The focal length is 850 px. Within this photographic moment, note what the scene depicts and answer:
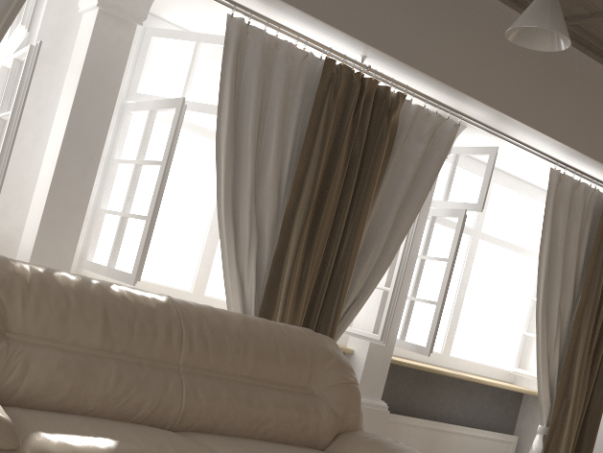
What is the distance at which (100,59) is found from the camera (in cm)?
399

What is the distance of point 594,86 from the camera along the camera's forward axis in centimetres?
522

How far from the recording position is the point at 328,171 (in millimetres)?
4259

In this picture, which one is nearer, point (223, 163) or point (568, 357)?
point (223, 163)

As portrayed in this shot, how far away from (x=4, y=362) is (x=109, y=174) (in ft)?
6.62

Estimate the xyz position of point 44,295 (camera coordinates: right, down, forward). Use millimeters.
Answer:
(-862, 230, 2828)

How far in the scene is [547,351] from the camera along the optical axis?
5.49m

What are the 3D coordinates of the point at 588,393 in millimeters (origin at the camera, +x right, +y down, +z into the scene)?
(1907, 1108, 5655)

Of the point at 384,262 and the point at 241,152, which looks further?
the point at 384,262

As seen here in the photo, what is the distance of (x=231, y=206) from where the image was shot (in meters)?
4.03

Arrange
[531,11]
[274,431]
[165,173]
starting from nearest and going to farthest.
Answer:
[531,11]
[274,431]
[165,173]

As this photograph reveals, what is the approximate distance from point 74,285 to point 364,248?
1985 millimetres

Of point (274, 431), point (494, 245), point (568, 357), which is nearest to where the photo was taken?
point (274, 431)

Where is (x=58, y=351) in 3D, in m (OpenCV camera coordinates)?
(-0.80, 0.41, 2.77)

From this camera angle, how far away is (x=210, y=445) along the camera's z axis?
281 cm

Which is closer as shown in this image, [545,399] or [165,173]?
[165,173]

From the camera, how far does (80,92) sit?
394 centimetres

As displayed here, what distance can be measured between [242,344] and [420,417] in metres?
2.94

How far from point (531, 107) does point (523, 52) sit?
1.04ft

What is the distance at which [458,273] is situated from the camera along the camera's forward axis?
20.2 feet

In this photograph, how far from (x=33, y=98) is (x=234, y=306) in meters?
1.43

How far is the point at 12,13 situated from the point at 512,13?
2.70m

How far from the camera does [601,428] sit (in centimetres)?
588
